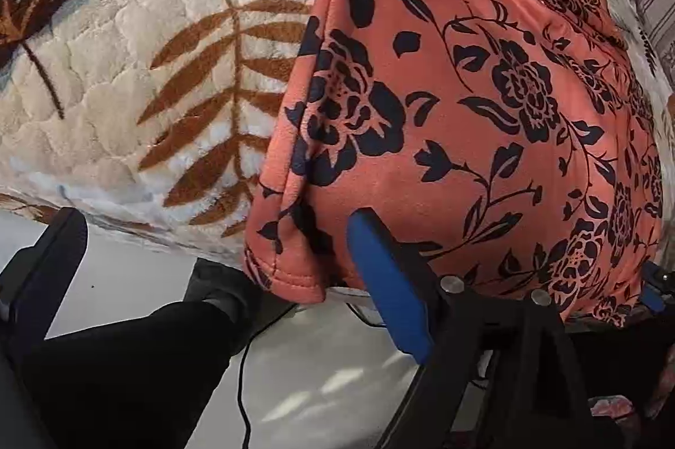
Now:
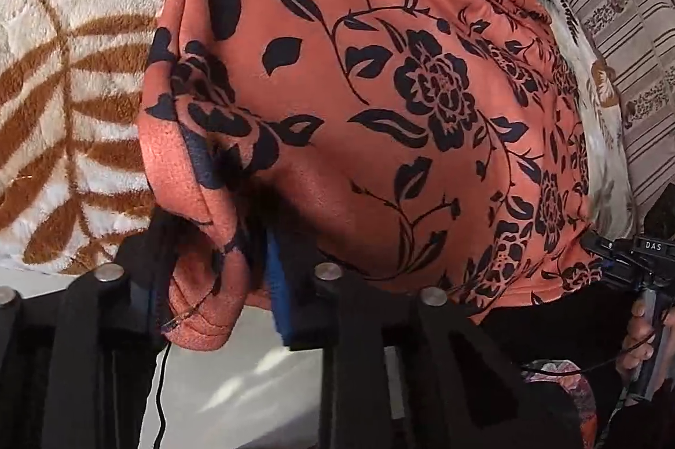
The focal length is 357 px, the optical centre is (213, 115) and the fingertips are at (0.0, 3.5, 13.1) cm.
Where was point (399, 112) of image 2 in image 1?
[496, 102]
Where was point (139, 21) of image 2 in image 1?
[294, 5]
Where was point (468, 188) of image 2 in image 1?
[551, 180]
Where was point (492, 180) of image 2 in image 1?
[572, 177]
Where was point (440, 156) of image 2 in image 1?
[530, 146]
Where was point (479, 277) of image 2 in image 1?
[551, 268]
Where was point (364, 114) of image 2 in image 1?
[470, 99]
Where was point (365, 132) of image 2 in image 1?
[470, 114]
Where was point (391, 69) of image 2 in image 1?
[489, 67]
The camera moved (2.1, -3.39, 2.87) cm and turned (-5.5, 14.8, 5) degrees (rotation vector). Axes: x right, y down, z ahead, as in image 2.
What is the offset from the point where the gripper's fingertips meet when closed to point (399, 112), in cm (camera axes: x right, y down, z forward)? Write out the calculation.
Same point in image 1: (496, 102)
Lens distortion: too large to triangulate
Depth by eye: about 15.4 cm
Right of the camera: about 8.9 cm
Down from the camera: about -0.1 cm
From the fingertips = (right, down, depth) - fingertips = (8.9, -0.1, 15.4) - (0.0, 3.5, 13.1) = (8.9, -3.6, 2.3) cm
Between the fingers? no
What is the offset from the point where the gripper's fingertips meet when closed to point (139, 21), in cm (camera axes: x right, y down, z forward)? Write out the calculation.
Same point in image 1: (294, 5)
Lens distortion: small
Without the rotation = (294, 5) rotated by (5.5, -14.8, -5) degrees = (190, -34)
Shift in y = -34 - 21 = -55 px
Pixels from centre = -34 - 115 = -149 px
Depth = (focal length * move down - pixels from centre * move ahead) / shift = (357 * (-3.39) - (-149) * 2.87) / (-55) = (-1210.23 - (-427.63)) / (-55) = -782.6 / (-55) = 14.2 cm
Right of the camera: about -3.1 cm
Down from the camera: about -3.9 cm
From the fingertips = (right, down, depth) - fingertips = (-3.1, -3.9, 14.2) - (0.0, 3.5, 13.1) = (-3.1, -7.4, 1.1) cm
Between the fingers? no
